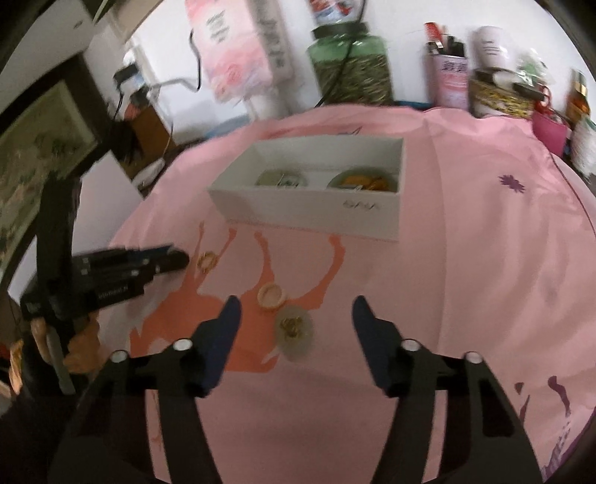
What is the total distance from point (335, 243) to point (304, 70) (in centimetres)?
35.8

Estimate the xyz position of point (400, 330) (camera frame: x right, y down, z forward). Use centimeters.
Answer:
(6.5, 5.4, 12.5)

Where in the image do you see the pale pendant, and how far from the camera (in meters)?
(294, 329), 0.144 meters

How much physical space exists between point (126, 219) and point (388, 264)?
0.44m

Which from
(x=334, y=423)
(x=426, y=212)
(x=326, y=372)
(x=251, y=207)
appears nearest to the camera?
(x=334, y=423)

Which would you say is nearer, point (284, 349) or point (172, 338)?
point (284, 349)

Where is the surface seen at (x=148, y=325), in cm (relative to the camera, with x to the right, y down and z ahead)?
(-14.6, 8.1, 18.1)

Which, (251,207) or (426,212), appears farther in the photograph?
(251,207)

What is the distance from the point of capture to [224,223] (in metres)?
0.25

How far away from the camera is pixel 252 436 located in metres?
0.10

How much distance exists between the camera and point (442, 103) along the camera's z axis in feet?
0.79

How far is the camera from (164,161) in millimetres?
557

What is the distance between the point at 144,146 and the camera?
1.88 metres

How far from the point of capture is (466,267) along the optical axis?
0.13 m

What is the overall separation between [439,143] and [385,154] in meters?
0.11

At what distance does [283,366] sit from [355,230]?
11.5 centimetres

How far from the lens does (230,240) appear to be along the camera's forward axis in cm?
22.7

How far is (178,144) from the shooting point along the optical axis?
63.3 centimetres
